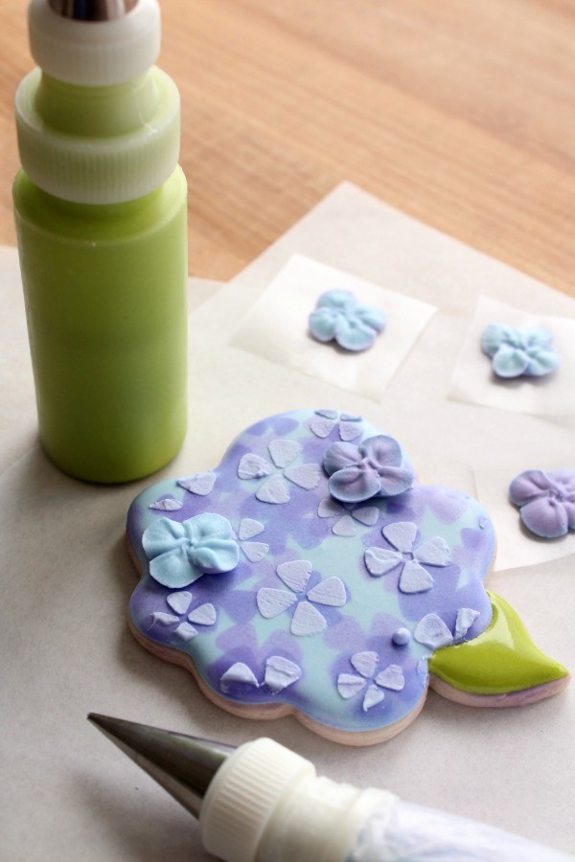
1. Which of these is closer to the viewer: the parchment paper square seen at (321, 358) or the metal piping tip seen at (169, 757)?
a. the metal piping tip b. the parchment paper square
a
